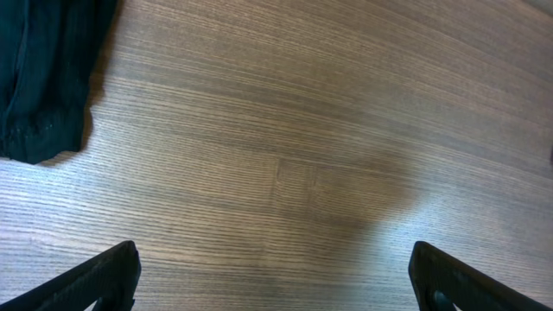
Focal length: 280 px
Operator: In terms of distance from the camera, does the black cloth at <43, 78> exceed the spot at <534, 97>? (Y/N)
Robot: N
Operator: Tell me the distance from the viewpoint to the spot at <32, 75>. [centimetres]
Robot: 16.5 cm or so.
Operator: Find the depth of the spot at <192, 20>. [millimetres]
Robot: Roughly 236 mm.
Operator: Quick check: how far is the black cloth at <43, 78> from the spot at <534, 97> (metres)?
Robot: It comes to 0.511 m.
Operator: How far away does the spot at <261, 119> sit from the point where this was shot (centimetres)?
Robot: Somewhere near 24.5 cm.
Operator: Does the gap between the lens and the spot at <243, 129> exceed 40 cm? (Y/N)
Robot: N
